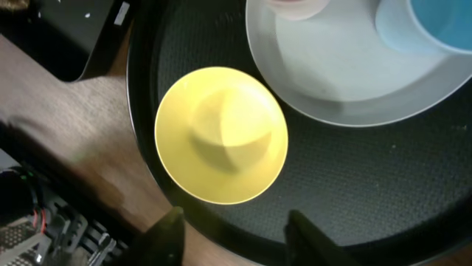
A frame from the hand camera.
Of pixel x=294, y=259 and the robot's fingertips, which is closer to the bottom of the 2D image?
pixel x=294, y=259
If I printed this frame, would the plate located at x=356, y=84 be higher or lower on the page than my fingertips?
higher
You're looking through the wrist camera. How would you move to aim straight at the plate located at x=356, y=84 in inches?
right 4.3 inches, up 0.8 inches
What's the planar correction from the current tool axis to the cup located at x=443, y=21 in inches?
right 6.3 inches, up 2.9 inches
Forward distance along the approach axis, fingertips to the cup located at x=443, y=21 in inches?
5.2 inches
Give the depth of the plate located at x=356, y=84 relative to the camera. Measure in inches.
8.4 inches
